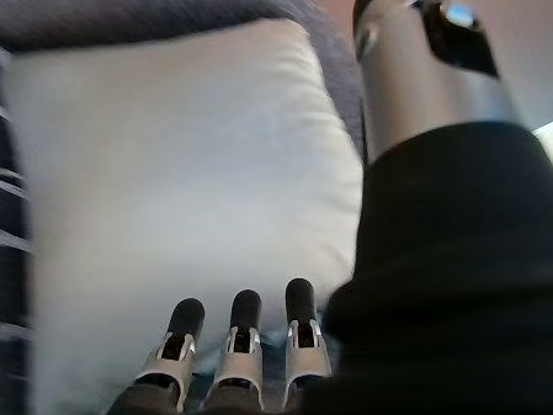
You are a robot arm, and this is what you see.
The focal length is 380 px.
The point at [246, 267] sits 331 mm from the camera.
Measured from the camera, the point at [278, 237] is 344 mm away.
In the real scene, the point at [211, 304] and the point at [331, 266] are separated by 114 mm, point to point.
